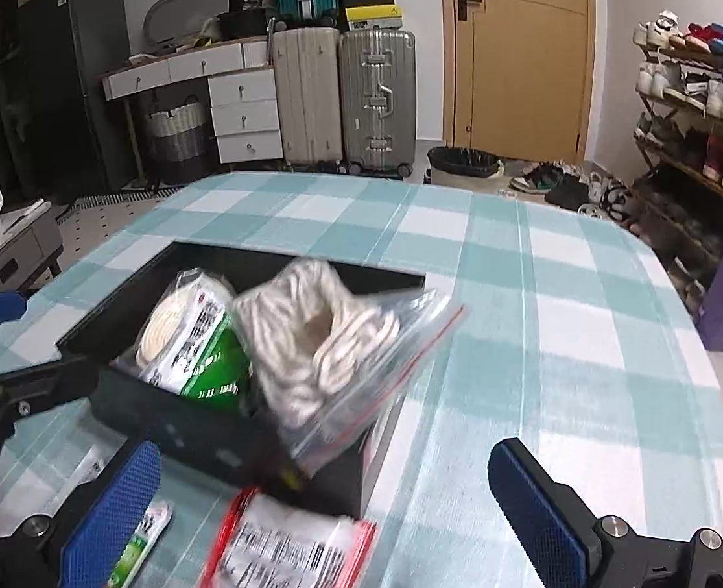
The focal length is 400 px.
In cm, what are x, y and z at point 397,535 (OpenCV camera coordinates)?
(2.0, 11.9, 17.1)

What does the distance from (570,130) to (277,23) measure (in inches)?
70.89

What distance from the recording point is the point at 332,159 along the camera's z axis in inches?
76.05

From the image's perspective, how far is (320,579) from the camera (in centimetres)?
13.4

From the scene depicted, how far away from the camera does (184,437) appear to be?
0.174 meters

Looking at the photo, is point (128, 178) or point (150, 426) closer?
point (150, 426)

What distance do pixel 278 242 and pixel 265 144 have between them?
5.592 ft

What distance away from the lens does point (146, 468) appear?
3.61 inches

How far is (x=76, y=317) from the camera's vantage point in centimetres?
31.5

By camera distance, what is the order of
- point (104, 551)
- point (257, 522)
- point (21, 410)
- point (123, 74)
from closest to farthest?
point (104, 551), point (21, 410), point (257, 522), point (123, 74)

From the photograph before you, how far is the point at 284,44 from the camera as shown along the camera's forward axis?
1.586 meters

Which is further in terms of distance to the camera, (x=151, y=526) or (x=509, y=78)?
(x=509, y=78)

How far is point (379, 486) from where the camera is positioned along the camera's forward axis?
19.5 cm

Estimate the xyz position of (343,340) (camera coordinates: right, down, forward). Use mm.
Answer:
(-6, 17, 146)

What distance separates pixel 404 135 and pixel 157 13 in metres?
1.709

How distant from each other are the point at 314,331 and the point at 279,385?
0.027 metres

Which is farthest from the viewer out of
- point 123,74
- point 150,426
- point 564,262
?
point 123,74

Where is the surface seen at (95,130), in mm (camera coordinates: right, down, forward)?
(-1507, -1007, 1799)

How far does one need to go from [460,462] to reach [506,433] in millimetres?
37

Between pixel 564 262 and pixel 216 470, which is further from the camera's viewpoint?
pixel 564 262

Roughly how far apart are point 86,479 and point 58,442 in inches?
2.21

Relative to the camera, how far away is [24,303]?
18.4cm

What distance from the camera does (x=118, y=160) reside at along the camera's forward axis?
2022 mm
